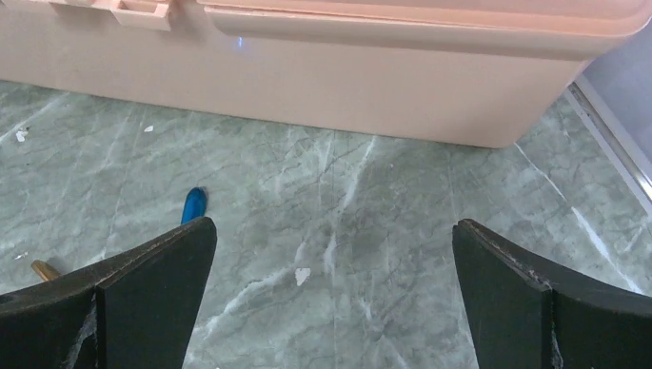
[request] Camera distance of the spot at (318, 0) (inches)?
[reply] It's roughly 6.0 in from the lens.
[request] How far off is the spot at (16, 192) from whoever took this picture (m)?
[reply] Around 0.242 m.
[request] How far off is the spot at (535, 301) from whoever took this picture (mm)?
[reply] Depth: 81 mm.
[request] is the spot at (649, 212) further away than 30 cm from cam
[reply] No.
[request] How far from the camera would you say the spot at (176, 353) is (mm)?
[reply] It's 117 mm away.
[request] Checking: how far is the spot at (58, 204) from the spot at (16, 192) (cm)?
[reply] About 2.7 cm apart.
